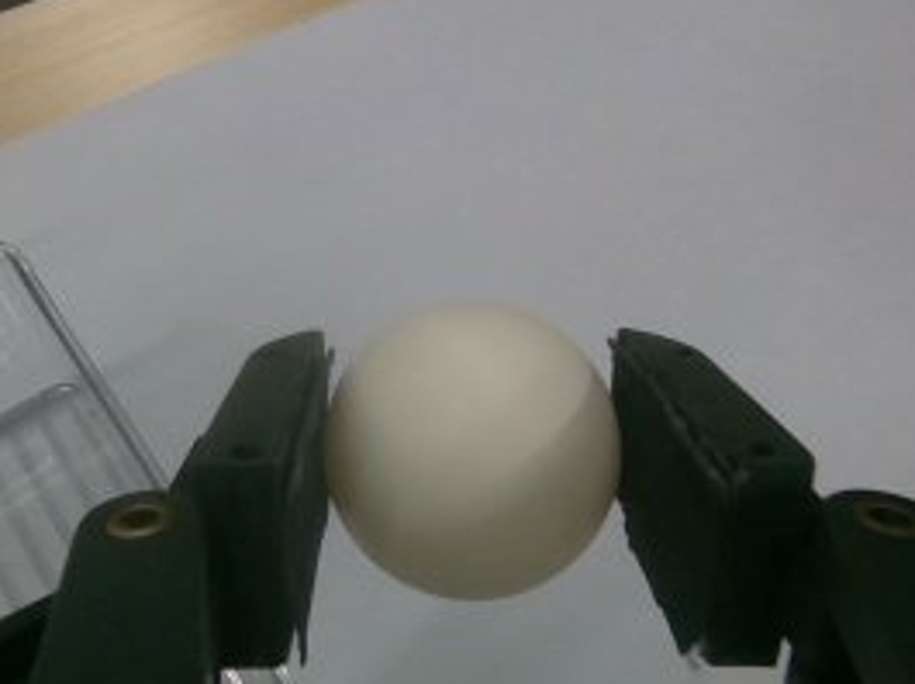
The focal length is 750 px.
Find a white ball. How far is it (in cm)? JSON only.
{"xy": [471, 423], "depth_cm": 8.1}
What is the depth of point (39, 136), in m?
0.299
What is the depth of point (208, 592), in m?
0.064
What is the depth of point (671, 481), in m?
0.080
